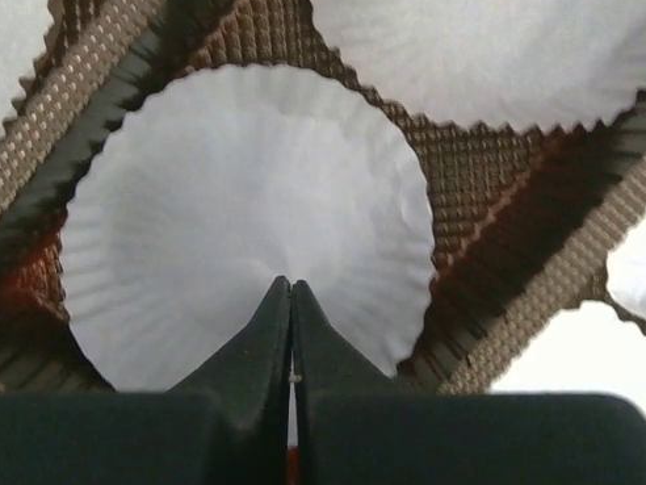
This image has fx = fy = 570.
Could you estimate how far pixel column 349, row 316 is from the camera? Roughly is fine.
Answer: About 6 in.
How far is pixel column 544, row 306 away from pixel column 135, row 213? Roughly is fine.
Answer: About 4 in.
i need the depth for pixel column 498, row 371
Roughly is fine.
Answer: About 6 in.
Please compare pixel column 276, row 368 and pixel column 135, row 213 and say which is nearer to the camera.
Answer: Pixel column 276, row 368.
Pixel column 306, row 358 vs pixel column 544, row 306, which is nearer the lens?
Answer: Pixel column 306, row 358.
